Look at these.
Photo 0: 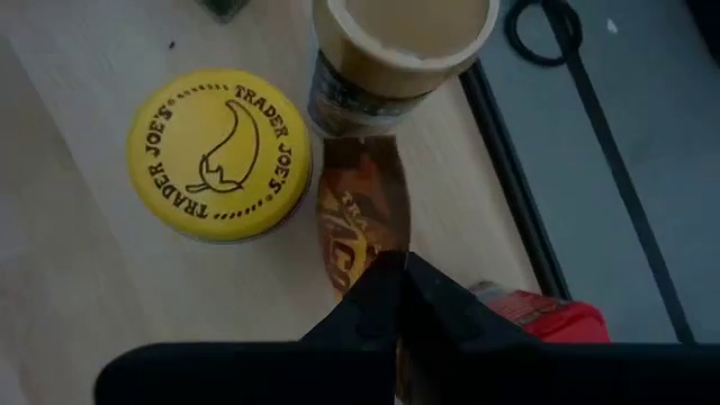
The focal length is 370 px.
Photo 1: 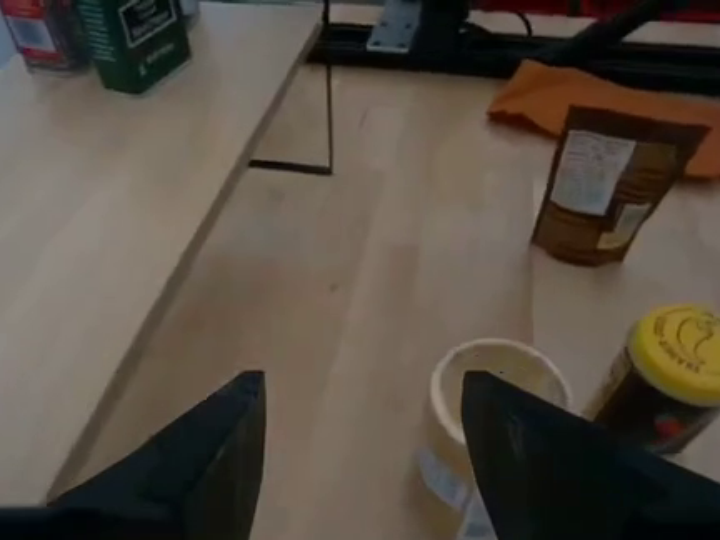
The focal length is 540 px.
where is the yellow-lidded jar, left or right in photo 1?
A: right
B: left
A
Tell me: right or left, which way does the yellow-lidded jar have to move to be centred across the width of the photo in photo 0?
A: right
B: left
A
